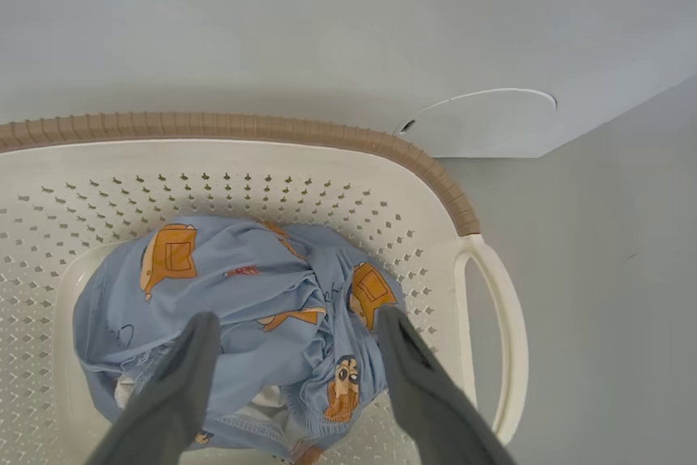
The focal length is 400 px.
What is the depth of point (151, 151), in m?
0.207
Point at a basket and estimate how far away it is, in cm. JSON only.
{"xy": [157, 125], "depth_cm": 19.6}
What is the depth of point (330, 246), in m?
0.274
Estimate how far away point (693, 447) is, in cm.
38.3
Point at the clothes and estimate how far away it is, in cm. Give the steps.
Position in the image: (246, 283)
Endpoints: (212, 447), (255, 221)
Span in the image = √((255 − 212)² + (447 − 221)²) = 230 px
True span ≈ 15.7 cm
Distance from the camera = focal length × true span ÷ span in the image = 400 × 15.7 ÷ 230 = 27.3 cm
